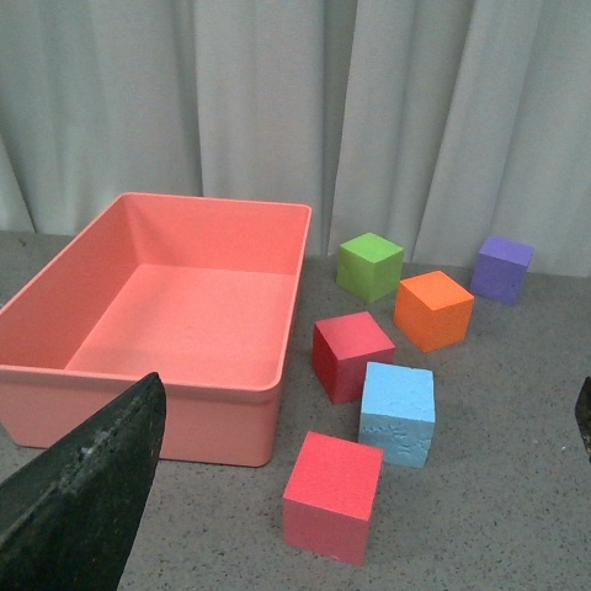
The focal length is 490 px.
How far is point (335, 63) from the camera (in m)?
0.600
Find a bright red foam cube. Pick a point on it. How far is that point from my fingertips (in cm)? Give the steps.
Where the fingertips would meet: pixel (371, 391), depth: about 10.2 cm
Bright red foam cube: pixel (331, 485), depth: about 33.6 cm
Ahead = object depth - fingertip depth = 33.6 - 10.2 = 23.4 cm
Right of the fingertips: about -0.3 cm
Down from the fingertips: about 10.7 cm
Distance = sqrt(ahead^2 + right^2 + down^2) = sqrt(23.4^2 + (-0.3)^2 + 10.7^2) = 25.7 cm
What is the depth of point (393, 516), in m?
0.381
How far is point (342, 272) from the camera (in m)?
0.651
